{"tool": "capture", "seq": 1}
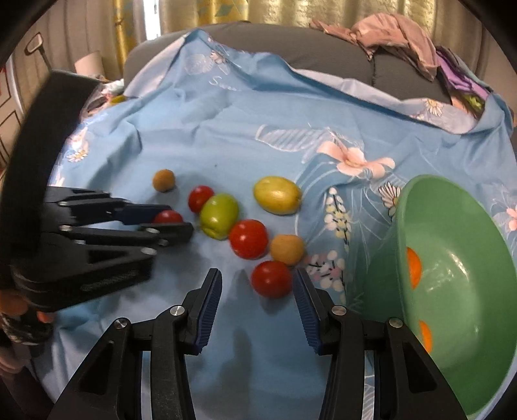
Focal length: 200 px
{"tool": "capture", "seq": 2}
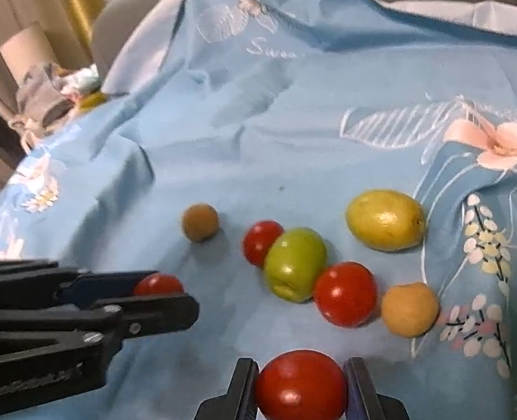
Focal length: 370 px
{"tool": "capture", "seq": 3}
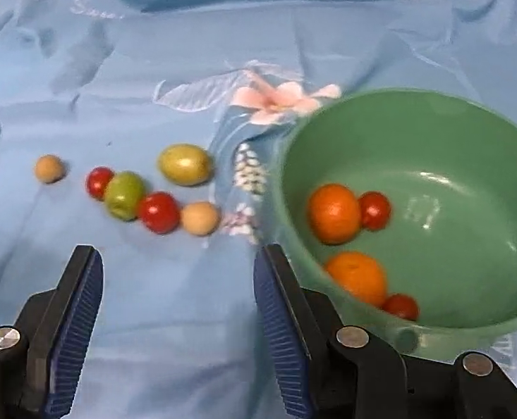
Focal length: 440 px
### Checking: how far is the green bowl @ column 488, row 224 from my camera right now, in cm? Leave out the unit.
30.7

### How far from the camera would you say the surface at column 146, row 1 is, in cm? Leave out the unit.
58.5

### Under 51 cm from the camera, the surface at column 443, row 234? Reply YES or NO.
YES

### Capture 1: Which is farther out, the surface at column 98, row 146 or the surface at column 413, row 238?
surface at column 98, row 146

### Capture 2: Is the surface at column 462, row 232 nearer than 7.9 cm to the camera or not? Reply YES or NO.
NO

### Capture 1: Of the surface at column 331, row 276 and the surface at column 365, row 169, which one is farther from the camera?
surface at column 365, row 169

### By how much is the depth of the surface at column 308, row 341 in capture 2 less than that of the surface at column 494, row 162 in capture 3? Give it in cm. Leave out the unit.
13.1

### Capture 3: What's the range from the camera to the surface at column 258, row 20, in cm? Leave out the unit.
55.4

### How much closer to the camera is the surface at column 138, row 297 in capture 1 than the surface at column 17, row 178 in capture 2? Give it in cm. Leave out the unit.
32.1

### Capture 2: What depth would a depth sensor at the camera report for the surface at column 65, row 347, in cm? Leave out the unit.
9.8

